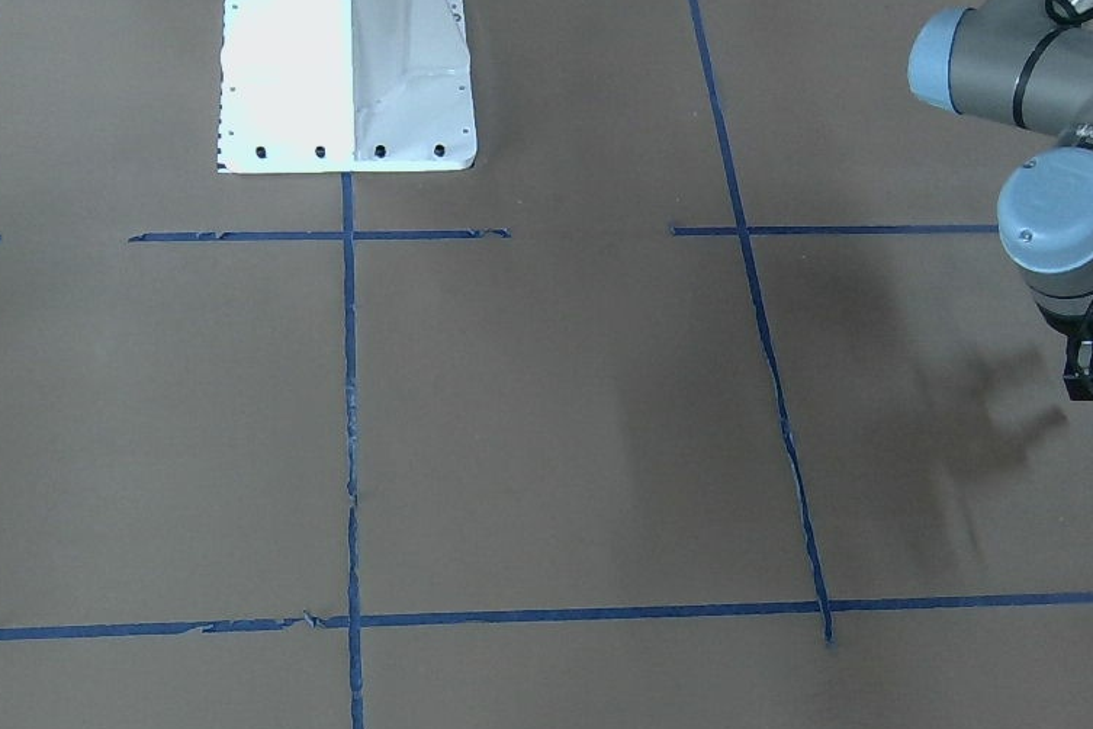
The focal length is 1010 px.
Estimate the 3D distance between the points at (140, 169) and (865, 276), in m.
0.74
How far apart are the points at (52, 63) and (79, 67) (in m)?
0.03
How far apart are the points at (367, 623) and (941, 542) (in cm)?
50.9
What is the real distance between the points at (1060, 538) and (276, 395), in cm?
71.2
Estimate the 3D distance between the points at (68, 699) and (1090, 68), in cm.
88.7
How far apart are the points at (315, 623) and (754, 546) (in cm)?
38.6
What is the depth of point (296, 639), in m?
0.83
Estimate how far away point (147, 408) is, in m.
0.91
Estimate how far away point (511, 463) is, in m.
0.90
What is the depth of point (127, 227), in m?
0.99
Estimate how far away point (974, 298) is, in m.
1.01
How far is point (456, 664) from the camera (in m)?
0.82
